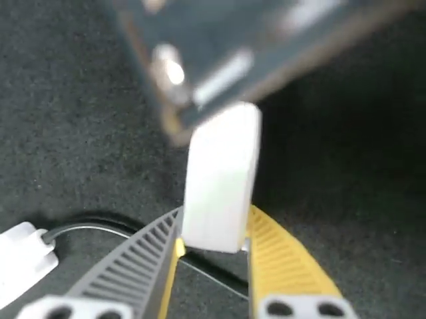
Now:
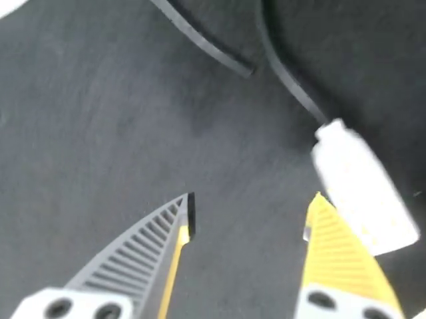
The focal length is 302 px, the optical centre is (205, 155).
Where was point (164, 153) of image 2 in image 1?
out of view
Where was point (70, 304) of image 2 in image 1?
on the gripper
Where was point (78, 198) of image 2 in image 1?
out of view
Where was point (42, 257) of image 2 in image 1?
out of view
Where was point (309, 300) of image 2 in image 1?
on the gripper
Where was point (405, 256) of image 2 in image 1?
out of view
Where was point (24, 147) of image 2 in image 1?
out of view
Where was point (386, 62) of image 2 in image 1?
out of view
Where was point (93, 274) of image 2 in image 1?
on the gripper
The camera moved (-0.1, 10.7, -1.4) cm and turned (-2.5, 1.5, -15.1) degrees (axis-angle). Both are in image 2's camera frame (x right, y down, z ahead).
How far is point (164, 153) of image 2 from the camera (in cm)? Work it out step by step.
Match in image 1: out of view, so can't triangulate
Depth by eye ~ 17.4 cm
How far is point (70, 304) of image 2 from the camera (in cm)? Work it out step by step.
Match in image 1: it moves with the camera, so can't triangulate
Depth by eye ~ 7.2 cm
